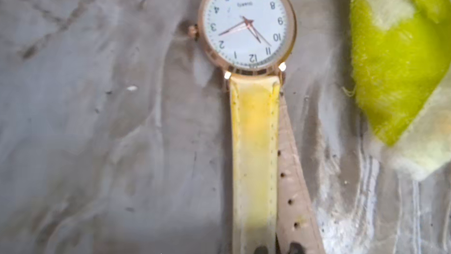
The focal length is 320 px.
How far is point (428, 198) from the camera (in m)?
0.12
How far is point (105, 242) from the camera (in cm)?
8.5
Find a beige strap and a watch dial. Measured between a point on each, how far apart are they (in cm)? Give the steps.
Beige strap: at (299, 228), depth ≈ 9.7 cm
Watch dial: at (247, 22), depth ≈ 9.7 cm
Gap in the image plane ≈ 5.9 cm
Depth gap = 9.7 - 9.7 = 0.0 cm
Total distance = sqrt(gap in the image plane^2 + depth gap^2) = sqrt(5.9^2 + 0.0^2) = 5.9 cm
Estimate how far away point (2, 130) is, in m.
0.08
